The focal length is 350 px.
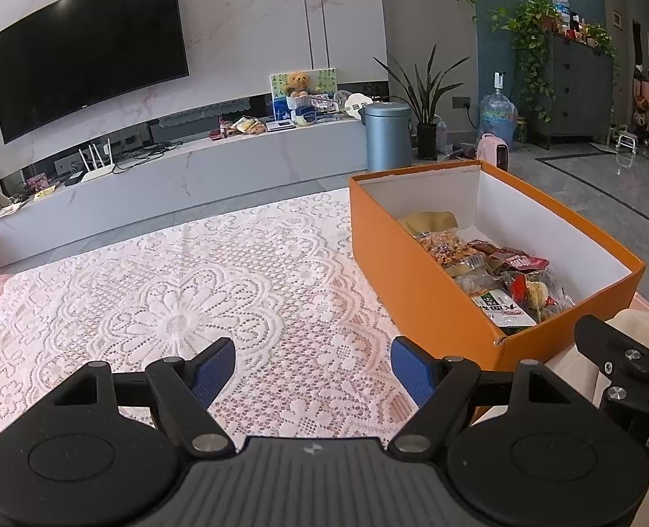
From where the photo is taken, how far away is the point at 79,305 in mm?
427

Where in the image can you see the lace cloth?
(182,304)

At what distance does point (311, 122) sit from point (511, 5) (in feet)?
6.375

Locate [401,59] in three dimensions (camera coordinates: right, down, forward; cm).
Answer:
(50.4, -130.8, 189.6)

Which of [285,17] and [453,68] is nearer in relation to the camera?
[285,17]

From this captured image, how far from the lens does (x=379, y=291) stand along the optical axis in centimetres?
39.4

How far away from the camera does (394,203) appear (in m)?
0.451

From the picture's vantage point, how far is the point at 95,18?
1125mm

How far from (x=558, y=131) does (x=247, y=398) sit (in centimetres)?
299.2

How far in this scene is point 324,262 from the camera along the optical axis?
47.2 centimetres

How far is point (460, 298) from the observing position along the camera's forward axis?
0.740ft

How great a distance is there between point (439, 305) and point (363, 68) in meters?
2.028

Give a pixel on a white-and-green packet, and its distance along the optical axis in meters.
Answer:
[501, 307], 0.314 meters

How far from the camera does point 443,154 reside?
2086 millimetres

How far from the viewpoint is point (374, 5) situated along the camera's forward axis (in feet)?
5.407

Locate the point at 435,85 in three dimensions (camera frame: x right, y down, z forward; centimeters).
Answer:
(72.3, -114.2, 191.6)

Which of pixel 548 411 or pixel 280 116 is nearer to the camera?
pixel 548 411

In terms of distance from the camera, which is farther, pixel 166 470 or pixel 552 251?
pixel 552 251

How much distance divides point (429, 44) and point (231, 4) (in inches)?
50.54
